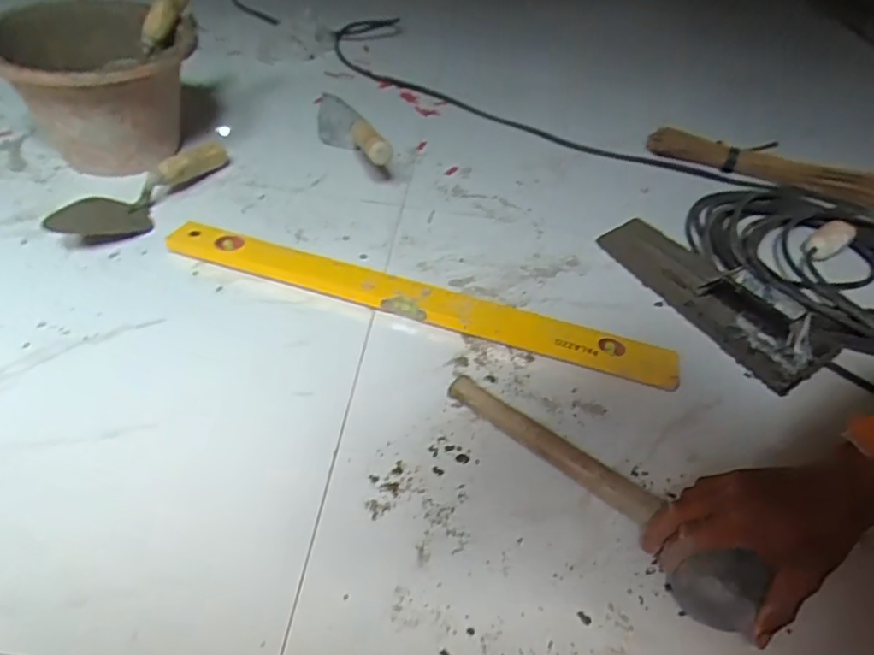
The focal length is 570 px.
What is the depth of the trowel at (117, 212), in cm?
73.3
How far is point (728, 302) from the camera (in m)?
0.687
